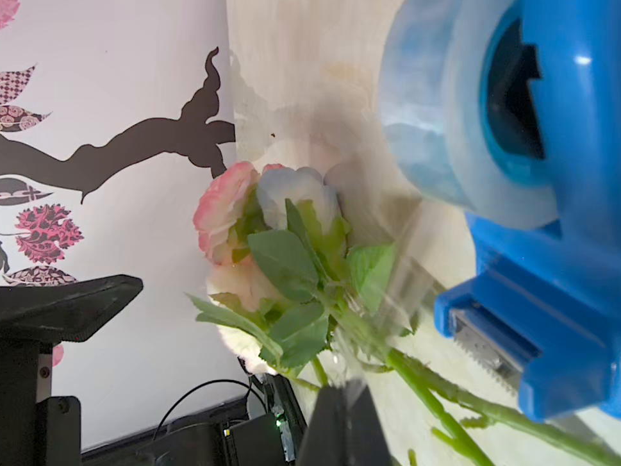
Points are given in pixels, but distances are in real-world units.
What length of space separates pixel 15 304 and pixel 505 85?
0.249 meters

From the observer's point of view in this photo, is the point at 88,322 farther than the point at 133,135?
No

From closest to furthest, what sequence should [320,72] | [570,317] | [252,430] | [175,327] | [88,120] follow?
[570,317], [320,72], [252,430], [88,120], [175,327]

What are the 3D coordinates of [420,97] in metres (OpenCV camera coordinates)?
(0.020, -0.023, 0.075)

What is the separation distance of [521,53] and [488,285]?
58 millimetres

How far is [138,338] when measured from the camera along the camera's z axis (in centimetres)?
76.9

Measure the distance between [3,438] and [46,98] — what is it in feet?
1.566

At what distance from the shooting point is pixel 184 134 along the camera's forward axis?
2.150 feet

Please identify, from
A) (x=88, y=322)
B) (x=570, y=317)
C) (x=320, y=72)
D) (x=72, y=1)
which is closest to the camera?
(x=570, y=317)

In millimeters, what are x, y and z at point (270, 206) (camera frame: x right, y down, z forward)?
(-25, -18, 276)

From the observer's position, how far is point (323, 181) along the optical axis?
0.288 m

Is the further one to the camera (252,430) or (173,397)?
(173,397)

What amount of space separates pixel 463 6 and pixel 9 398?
0.905 feet

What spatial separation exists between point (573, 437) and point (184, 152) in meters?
0.620

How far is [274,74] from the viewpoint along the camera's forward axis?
38.5cm

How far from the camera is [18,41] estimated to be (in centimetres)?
55.2

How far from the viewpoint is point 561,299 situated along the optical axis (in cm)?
9.6

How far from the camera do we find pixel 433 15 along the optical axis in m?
0.071

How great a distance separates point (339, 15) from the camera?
23.9cm

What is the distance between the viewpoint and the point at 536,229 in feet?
0.301

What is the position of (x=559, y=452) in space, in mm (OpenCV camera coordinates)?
(82, 65, 145)

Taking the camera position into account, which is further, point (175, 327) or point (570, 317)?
point (175, 327)
